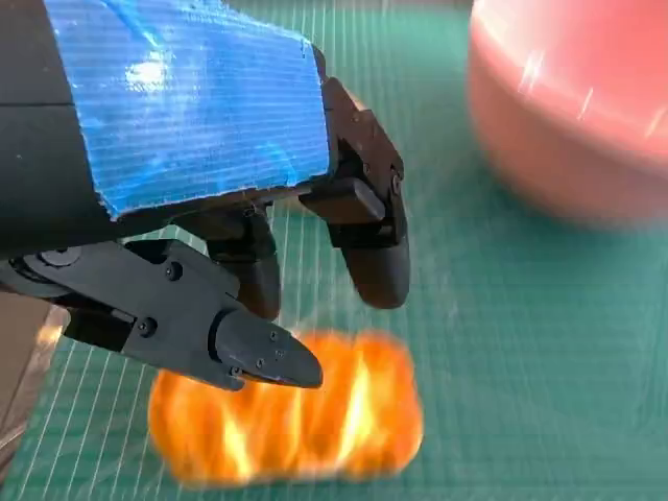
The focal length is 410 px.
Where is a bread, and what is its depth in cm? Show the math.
Position in the image: (287, 424)
Opposite edges: (148, 415), (418, 400)
Size in the image = sqrt((418 - 148)^2 + (415 - 400)^2) = 270 px
Actual size: about 10.9 cm
Distance from the camera = focal length * actual size / size in the image = 410 * 10.9 / 270 = 16.6 cm
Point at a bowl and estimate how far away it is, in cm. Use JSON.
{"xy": [574, 114], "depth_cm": 17.5}
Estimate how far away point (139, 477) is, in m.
0.179
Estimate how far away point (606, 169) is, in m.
0.186
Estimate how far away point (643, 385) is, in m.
0.208
